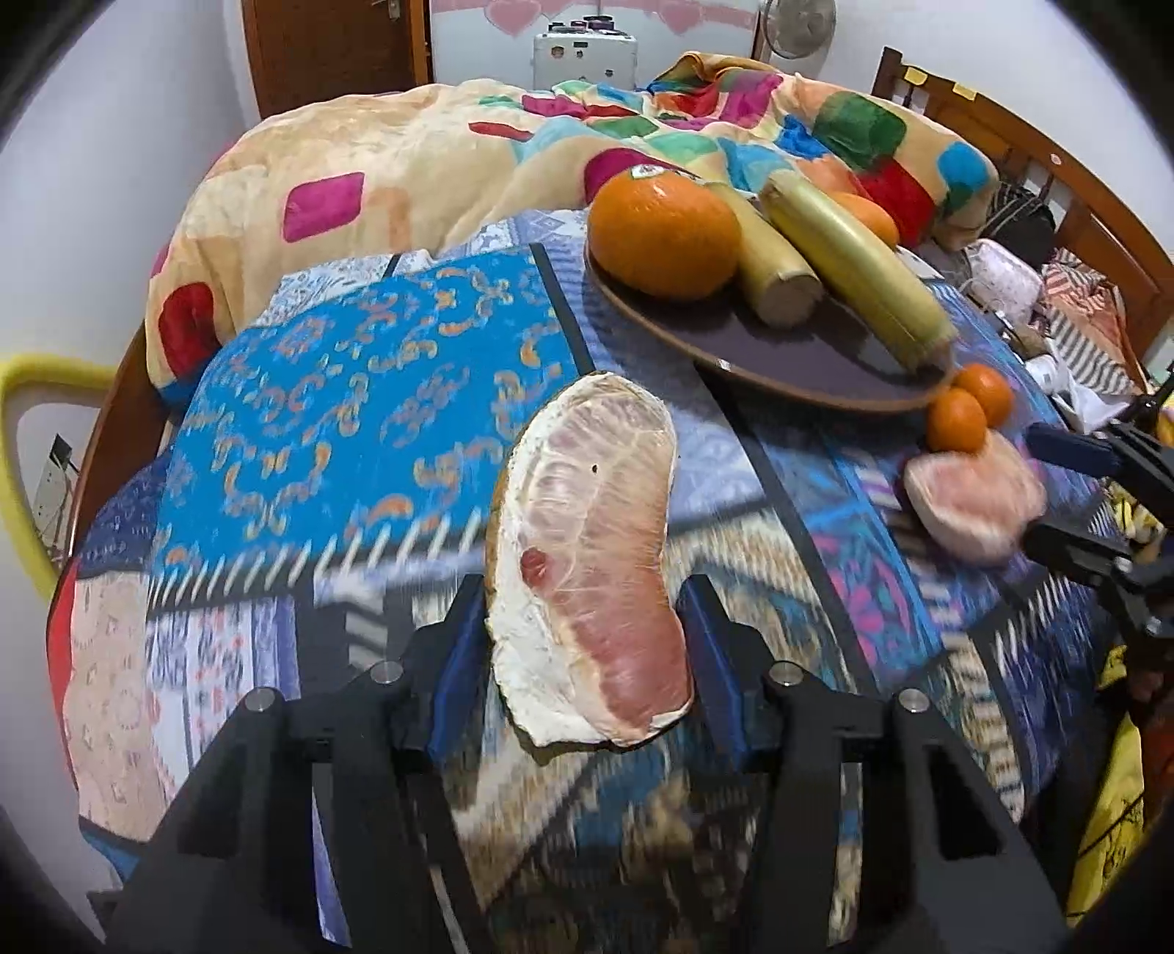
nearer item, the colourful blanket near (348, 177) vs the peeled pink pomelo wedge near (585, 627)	The peeled pink pomelo wedge
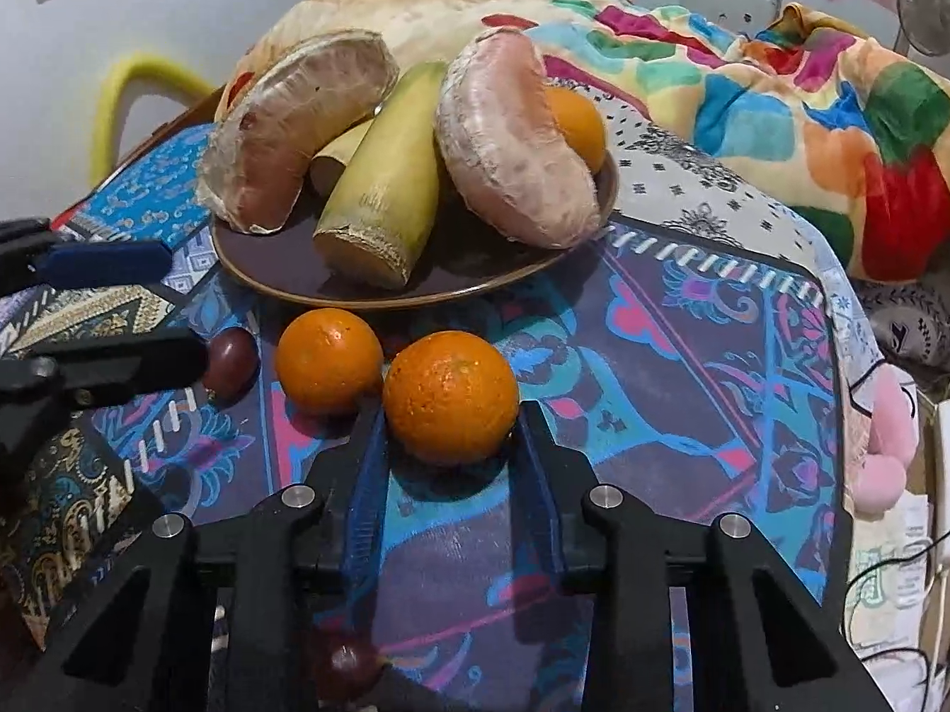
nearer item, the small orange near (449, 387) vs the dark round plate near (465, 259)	The small orange
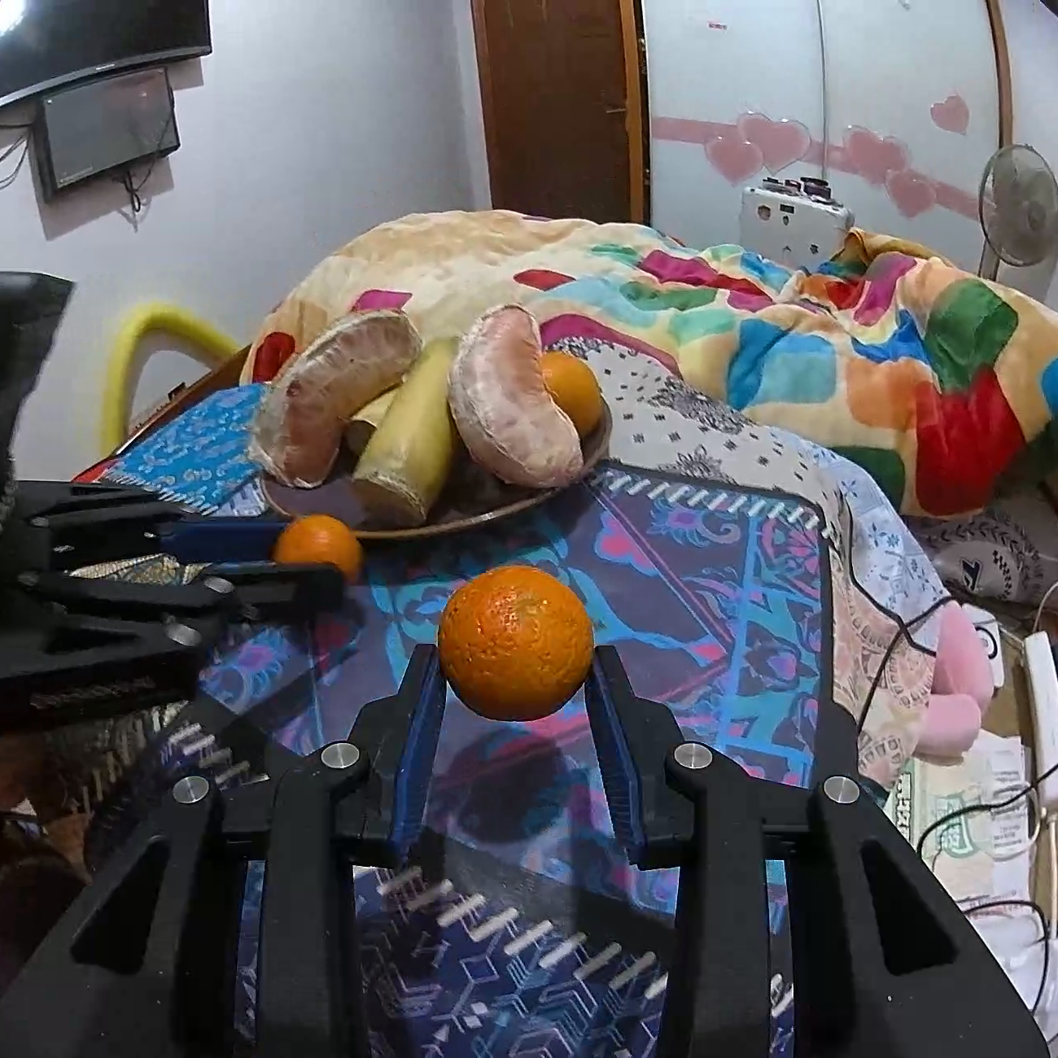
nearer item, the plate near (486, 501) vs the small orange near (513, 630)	The small orange
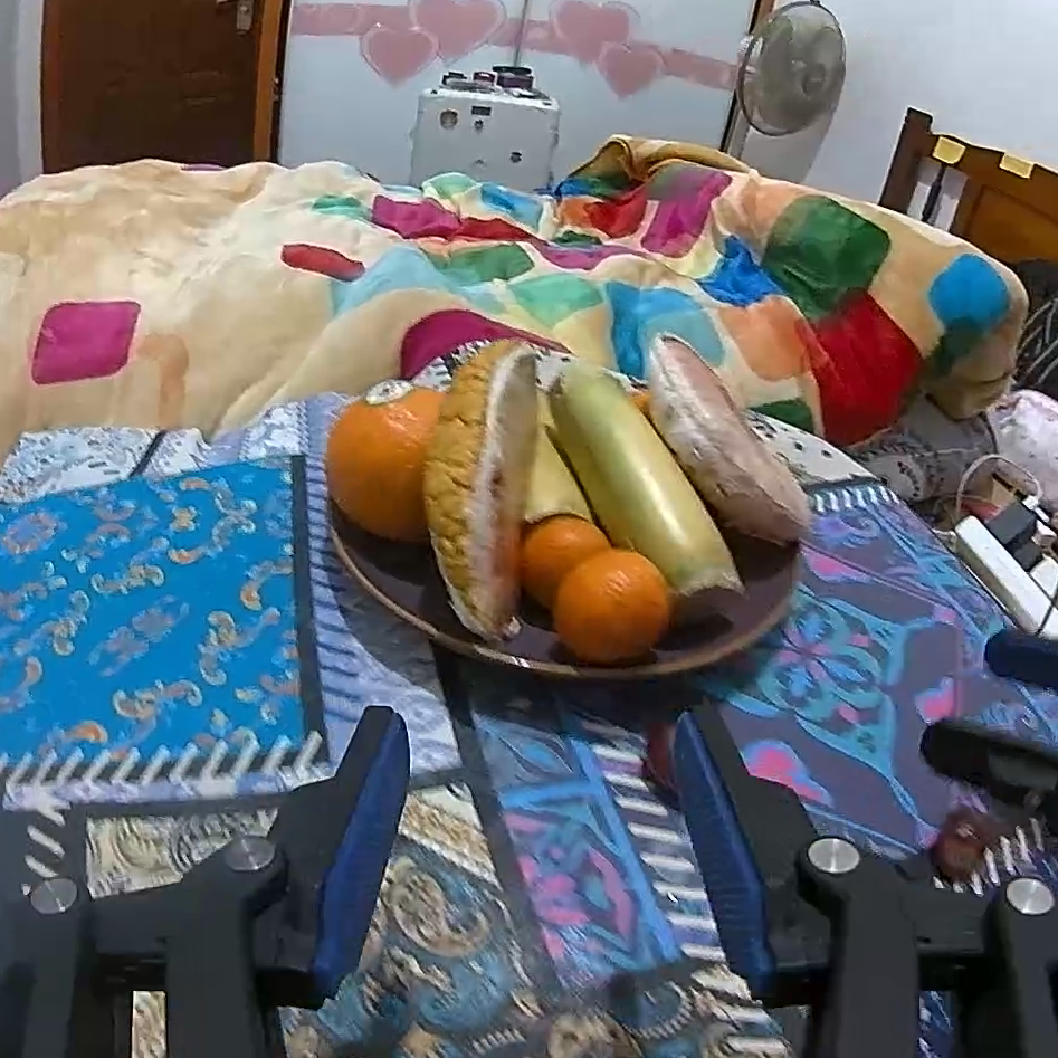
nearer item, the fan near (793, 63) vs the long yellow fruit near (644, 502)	The long yellow fruit
